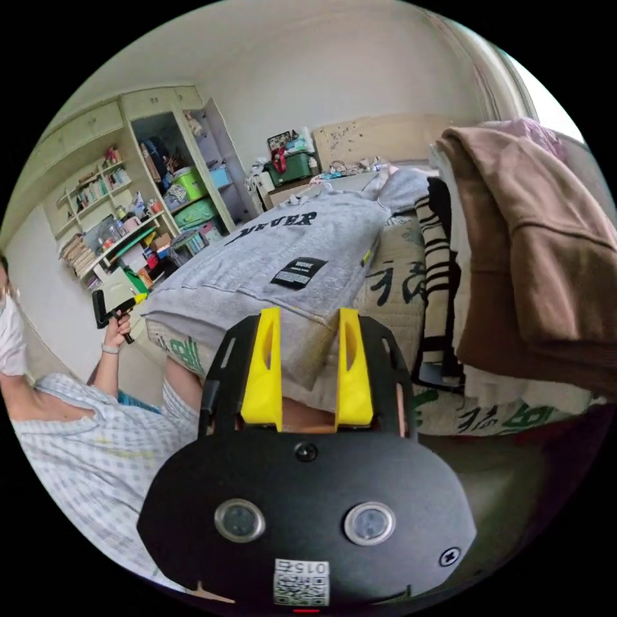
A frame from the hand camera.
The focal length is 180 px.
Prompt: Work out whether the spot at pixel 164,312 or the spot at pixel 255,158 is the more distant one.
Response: spot at pixel 255,158

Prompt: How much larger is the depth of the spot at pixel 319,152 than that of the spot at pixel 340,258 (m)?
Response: 1.630

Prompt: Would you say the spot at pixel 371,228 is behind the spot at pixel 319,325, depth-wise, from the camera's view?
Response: yes

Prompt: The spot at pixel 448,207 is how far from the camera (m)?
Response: 0.222

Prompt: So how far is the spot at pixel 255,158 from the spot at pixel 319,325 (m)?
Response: 3.305

